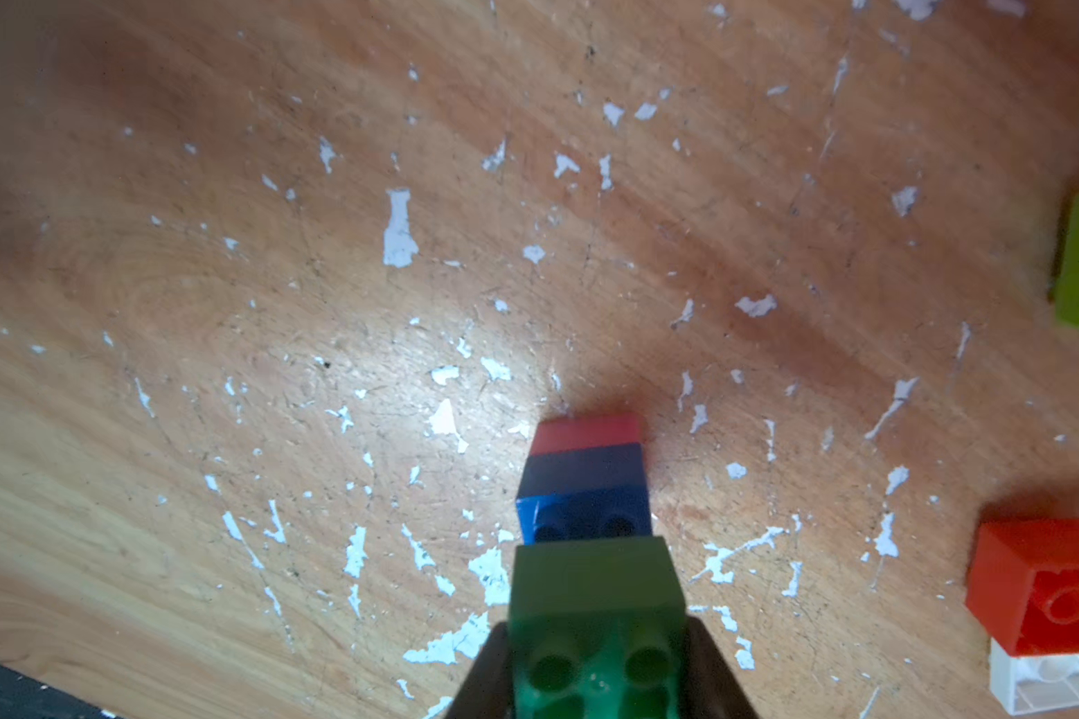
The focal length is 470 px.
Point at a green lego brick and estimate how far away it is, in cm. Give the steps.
Location: (595, 593)
Edges: (513, 656), (682, 645)
Span in the image = √((682 − 513)² + (656 − 645)²) = 169 px
Actual span ≈ 3.0 cm
Distance from the camera = focal length × actual span ÷ span in the image = 470 × 3.0 ÷ 169 = 8.3 cm
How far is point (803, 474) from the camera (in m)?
0.150
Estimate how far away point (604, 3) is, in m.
0.111
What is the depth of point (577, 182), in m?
0.124
